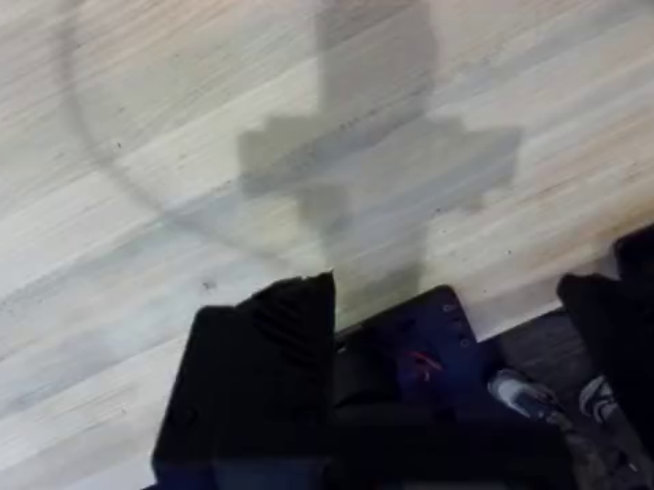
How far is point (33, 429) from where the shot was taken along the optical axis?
42.0 centimetres

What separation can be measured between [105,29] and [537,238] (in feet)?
1.070

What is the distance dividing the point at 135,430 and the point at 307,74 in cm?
33.1

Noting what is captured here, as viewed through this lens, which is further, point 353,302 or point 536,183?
point 353,302

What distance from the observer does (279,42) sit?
30.1cm

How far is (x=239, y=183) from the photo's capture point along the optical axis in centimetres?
33.9

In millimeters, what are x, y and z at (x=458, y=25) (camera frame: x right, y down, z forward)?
(81, -135, 305)

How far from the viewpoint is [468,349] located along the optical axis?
1.344 feet

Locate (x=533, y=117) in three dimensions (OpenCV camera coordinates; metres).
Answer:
(0.140, -0.086, 0.336)

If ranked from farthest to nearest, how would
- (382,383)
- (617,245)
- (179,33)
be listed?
1. (617,245)
2. (382,383)
3. (179,33)

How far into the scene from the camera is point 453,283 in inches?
15.40

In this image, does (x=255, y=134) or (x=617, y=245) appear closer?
(x=255, y=134)

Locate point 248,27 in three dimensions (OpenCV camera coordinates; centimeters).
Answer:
(-4.6, -12.9, 29.6)

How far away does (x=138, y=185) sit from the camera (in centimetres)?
33.4

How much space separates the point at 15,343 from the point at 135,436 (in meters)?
0.127

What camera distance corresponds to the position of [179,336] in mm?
391

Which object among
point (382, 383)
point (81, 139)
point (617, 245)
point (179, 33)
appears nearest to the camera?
point (179, 33)

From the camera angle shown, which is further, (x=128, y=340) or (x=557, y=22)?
(x=128, y=340)

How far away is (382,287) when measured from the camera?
0.387 m

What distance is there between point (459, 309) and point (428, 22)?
0.213m

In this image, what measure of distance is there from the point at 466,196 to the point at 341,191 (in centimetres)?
9.2

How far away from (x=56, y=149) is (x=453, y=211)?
270 mm

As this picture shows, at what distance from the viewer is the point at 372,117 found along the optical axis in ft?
1.071
